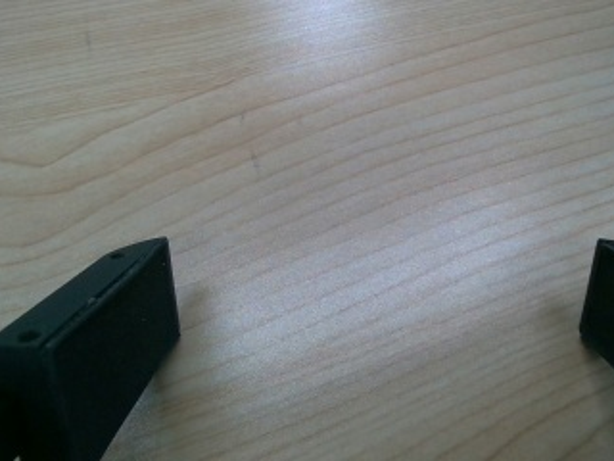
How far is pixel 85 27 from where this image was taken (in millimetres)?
149

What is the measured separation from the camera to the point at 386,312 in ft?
0.323

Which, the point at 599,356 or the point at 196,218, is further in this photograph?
the point at 196,218

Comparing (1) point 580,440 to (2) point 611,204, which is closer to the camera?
(1) point 580,440

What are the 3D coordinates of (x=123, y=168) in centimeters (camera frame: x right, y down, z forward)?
(-5.1, -1.8, 12.2)

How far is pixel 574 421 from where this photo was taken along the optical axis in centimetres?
8.5

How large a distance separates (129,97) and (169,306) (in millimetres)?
79

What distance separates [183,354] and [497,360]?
2.84 inches

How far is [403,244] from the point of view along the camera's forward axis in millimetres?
106

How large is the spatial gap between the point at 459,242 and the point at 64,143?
0.116 meters

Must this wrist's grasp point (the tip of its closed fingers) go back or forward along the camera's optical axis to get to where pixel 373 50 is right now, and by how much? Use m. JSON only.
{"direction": "forward", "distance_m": 0.023}

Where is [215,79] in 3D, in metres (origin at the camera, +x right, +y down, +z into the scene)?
(-0.028, -0.048, 0.134)

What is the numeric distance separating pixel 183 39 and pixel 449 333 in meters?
0.125

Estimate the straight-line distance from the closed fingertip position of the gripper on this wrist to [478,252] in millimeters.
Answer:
27

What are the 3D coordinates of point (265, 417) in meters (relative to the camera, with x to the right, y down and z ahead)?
(-0.009, 0.040, 0.091)

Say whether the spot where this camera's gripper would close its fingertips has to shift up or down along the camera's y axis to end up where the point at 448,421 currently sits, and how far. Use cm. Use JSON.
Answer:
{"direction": "down", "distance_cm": 3.4}

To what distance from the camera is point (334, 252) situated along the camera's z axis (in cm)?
10.6

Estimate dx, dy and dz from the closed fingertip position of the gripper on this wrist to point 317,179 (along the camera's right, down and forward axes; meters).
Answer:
(-0.016, -0.022, 0.003)

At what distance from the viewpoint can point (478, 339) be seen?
0.094 metres

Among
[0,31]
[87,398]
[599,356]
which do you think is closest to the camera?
[87,398]

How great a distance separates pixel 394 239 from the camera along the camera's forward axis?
106mm

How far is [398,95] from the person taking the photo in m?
0.127

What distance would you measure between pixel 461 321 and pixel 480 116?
63 mm

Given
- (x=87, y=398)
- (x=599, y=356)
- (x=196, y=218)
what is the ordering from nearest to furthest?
(x=87, y=398) → (x=599, y=356) → (x=196, y=218)

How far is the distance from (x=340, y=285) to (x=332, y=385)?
0.023m

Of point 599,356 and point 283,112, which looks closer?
point 599,356

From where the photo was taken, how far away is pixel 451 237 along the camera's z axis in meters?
0.105
